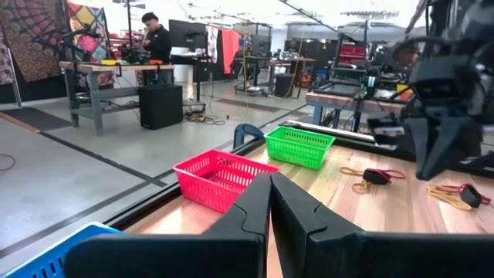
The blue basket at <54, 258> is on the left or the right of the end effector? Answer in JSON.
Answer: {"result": "left"}
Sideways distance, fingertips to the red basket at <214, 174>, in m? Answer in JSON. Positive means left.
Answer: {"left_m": 0.077}
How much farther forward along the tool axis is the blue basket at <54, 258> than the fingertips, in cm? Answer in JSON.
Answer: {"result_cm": 8.5}
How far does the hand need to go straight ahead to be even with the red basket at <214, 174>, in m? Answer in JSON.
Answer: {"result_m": 0.340}
